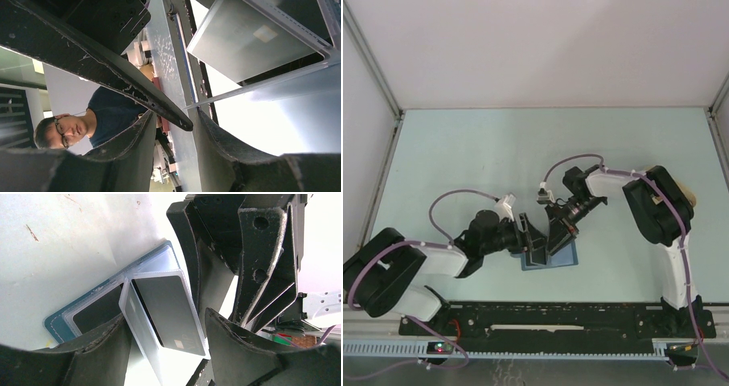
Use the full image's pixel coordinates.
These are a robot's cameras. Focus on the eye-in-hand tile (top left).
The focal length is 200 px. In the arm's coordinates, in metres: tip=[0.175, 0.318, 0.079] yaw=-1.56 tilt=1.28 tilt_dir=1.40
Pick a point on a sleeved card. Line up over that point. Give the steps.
Sleeved card: pixel (252, 40)
Going straight down, the gripper lands at: (255, 94)
Error right in the picture: about 0.012 m
Error up in the picture: about 0.059 m
Picture right, in the arm's axes = (cos(yaw), sin(yaw)) = (cos(-1.56), sin(-1.56)) = (0.011, -1.000)
Picture up, in the arm's axes = (-sin(yaw), cos(yaw)) = (1.000, 0.011)
Move = error right * picture right + error up * picture up = 0.012 * (0.011, -1.000) + 0.059 * (1.000, 0.011) = (0.059, -0.011) m
Target = tip + move = (0.175, 0.318) + (0.059, -0.011) = (0.234, 0.307) m
Distance to move = sqrt(0.059^2 + (-0.011)^2) = 0.060 m
Lined up before the move (within 0.02 m)? 0.060 >= 0.02, so no
